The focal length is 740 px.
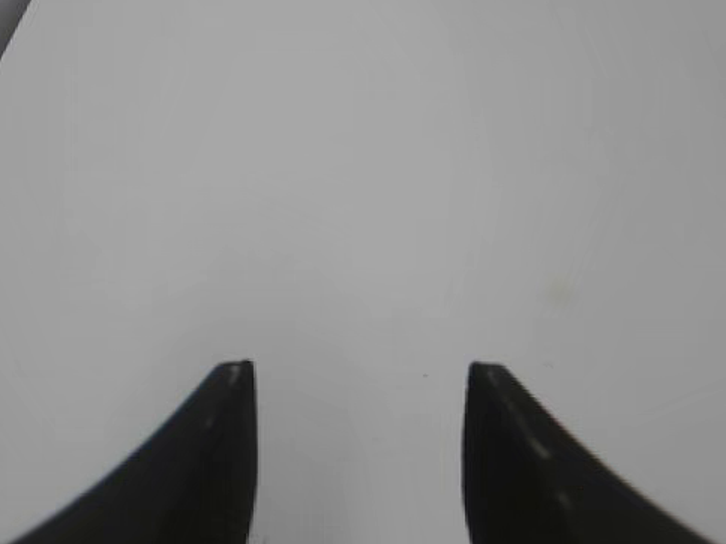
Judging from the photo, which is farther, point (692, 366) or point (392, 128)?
point (392, 128)

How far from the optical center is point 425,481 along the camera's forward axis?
0.35m

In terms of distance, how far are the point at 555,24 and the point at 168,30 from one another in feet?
0.99

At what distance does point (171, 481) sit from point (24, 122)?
48.5 cm

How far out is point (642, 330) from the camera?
40.4 centimetres

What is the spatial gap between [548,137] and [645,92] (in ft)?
0.28

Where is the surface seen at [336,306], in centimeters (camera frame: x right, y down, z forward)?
(-1.5, 1.9, 41.3)

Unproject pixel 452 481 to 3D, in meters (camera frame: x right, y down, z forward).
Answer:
(0.041, 0.098, 0.355)

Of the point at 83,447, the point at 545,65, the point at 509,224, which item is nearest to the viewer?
the point at 83,447

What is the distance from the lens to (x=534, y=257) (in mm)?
433

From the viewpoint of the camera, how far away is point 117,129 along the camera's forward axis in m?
0.50

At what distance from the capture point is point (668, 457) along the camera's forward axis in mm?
364

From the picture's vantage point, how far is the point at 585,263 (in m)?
0.43

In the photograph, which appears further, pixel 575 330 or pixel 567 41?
pixel 567 41

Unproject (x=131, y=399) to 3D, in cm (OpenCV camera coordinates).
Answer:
(-11.8, 6.5, 37.9)

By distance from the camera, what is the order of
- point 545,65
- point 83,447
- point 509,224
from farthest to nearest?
point 545,65, point 509,224, point 83,447

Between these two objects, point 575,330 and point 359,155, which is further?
point 359,155

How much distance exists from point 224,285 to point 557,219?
20.3 cm

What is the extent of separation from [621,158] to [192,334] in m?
0.29

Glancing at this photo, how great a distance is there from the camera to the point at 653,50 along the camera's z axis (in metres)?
0.55

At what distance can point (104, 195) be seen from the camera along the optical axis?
1.512ft

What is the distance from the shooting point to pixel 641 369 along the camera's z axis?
39.1 centimetres

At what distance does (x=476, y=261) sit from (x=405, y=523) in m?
0.16
